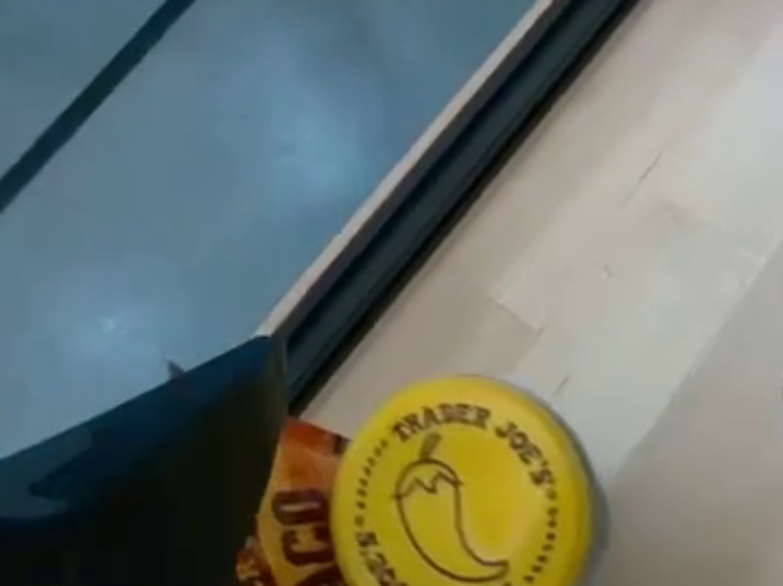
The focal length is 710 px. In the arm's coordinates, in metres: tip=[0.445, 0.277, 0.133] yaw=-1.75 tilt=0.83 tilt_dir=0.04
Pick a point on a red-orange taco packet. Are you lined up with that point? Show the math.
Red-orange taco packet: pixel (278, 554)
Where the gripper would land if lowered vertically: (535, 403)
Gap right in the image ≈ -0.056 m
Gap up in the image ≈ -0.024 m
Image right, in the arm's axes = (cos(yaw), sin(yaw)) = (cos(-1.75), sin(-1.75)) = (-0.178, -0.984)
Image up, in the arm's axes = (-sin(yaw), cos(yaw)) = (0.984, -0.178)
Move = gap right × image right + gap up × image up = -0.056 × (-0.178, -0.984) + (-0.024) × (0.984, -0.178) = (-0.014, 0.059) m
Goal = tip + move = (0.445, 0.277) + (-0.014, 0.059) = (0.431, 0.336) m
Length of the move = √((-0.014)² + 0.059²) = 0.061 m
Lined up (within 0.02 m)? 0.061 ≥ 0.02, so no
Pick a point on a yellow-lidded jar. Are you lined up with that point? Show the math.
Yellow-lidded jar: pixel (456, 504)
Where the gripper would land if lowered vertically: (535, 403)
Gap right in the image ≈ -0.015 m
Gap up in the image ≈ -0.017 m
Image right, in the arm's axes = (cos(yaw), sin(yaw)) = (cos(-1.75), sin(-1.75)) = (-0.178, -0.984)
Image up, in the arm's axes = (-sin(yaw), cos(yaw)) = (0.984, -0.178)
Move = gap right × image right + gap up × image up = -0.015 × (-0.178, -0.984) + (-0.017) × (0.984, -0.178) = (-0.014, 0.018) m
Goal = tip + move = (0.445, 0.277) + (-0.014, 0.018) = (0.431, 0.295) m
Length of the move = √((-0.014)² + 0.018²) = 0.023 m
Lined up (within 0.02 m)? 0.023 ≥ 0.02, so no
